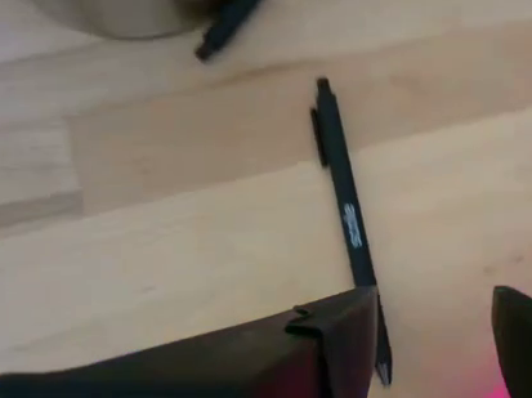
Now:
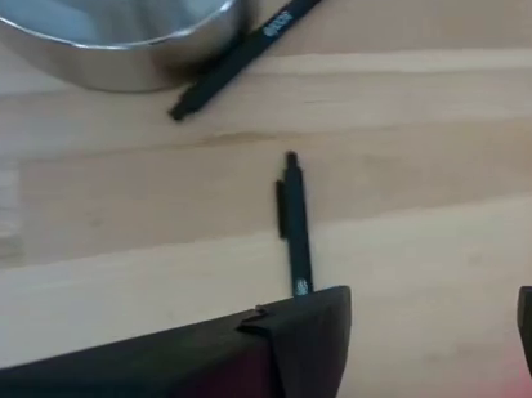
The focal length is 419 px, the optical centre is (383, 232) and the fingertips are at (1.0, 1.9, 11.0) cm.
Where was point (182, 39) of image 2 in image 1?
out of view
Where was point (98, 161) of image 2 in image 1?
[137, 110]
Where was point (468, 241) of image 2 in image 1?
[513, 151]
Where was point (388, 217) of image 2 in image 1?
[428, 133]
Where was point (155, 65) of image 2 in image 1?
[175, 5]
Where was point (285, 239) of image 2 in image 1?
[328, 167]
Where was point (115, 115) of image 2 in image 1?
[144, 62]
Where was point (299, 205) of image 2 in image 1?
[337, 131]
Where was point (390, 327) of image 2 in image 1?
[441, 244]
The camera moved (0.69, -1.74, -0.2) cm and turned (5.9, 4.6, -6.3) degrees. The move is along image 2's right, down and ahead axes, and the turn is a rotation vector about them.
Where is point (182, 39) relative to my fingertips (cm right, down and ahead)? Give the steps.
Match in image 1: out of view, so can't triangulate
Estimated depth: about 18.9 cm
Right of the camera: about -9.2 cm
Down from the camera: about -8.8 cm
From the fingertips = (right, down, depth) - fingertips = (-9.2, -8.8, 18.9) - (1.0, 1.9, 11.0) = (-10.2, -10.7, 7.9) cm
Between the fingers? no
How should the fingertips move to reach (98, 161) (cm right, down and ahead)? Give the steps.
Match in image 1: (137, 110)
Lens distortion: small
Corrected for the turn = (137, 110) rotated by (-5.9, -4.6, 6.3) degrees = (111, 122)
Parallax in y = 122 - 161 = -39 px
Pixels from centre = 122 - 232 = -110 px
Depth = (focal length * move down - pixels from centre * move ahead) / parallax = (419 * (-1.74) - (-110) * (-0.2)) / (-39) = (-729.06 - 22) / (-39) = -751.06 / (-39) = 19.3 cm
Right of the camera: about -13.3 cm
Down from the camera: about -3.3 cm
From the fingertips = (right, down, depth) - fingertips = (-13.3, -3.3, 19.3) - (1.0, 1.9, 11.0) = (-14.3, -5.2, 8.3) cm
Between the fingers? no
